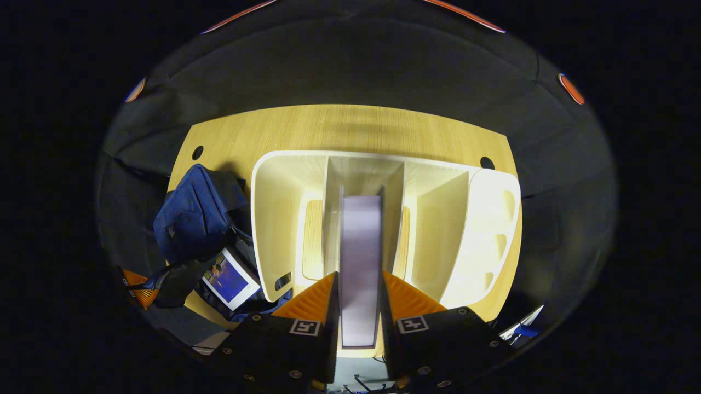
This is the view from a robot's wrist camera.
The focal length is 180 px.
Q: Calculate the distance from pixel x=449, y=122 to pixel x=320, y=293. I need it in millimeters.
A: 471mm.
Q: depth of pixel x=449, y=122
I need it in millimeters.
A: 351mm.
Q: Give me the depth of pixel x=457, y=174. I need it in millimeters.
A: 174mm.
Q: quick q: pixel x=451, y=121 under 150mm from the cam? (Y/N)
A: N.
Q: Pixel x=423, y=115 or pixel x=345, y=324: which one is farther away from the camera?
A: Pixel x=423, y=115.
